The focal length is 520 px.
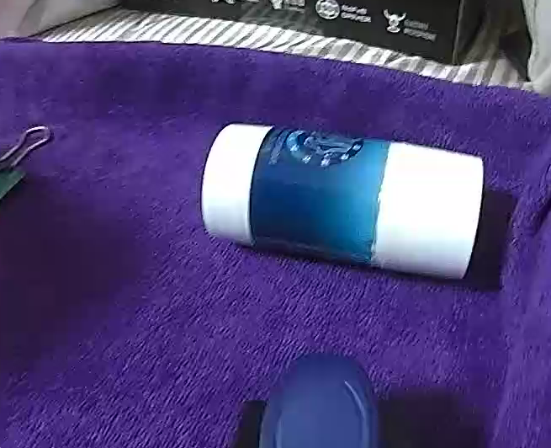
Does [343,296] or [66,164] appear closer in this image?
[343,296]

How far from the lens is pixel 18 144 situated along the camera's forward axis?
21.2 centimetres

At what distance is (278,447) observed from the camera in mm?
93

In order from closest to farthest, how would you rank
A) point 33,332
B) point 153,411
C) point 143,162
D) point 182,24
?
1. point 153,411
2. point 33,332
3. point 143,162
4. point 182,24

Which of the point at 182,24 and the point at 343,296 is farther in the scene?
the point at 182,24

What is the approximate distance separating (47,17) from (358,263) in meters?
0.269

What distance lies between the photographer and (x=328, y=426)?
0.094 m

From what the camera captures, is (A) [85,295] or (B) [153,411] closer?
(B) [153,411]

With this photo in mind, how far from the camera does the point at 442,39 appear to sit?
22.2cm

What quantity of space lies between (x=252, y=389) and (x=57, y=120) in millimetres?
155

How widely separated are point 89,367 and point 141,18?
0.230 meters

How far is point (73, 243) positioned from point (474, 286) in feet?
0.429

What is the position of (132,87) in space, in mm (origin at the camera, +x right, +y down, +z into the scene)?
(-57, -55, 197)

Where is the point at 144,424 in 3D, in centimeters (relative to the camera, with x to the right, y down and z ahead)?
(-3.5, 5.1, 12.5)

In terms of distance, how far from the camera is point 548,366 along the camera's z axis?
9.7 cm

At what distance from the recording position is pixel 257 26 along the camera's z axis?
0.266 metres

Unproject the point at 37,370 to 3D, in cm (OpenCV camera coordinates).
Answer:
(-7.2, 4.1, 13.8)

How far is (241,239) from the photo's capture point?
0.147 meters

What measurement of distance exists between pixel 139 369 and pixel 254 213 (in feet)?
0.174

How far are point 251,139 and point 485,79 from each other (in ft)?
0.456

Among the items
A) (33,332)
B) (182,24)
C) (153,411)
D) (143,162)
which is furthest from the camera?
(182,24)

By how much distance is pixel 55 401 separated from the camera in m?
0.131

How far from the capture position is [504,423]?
0.332 feet
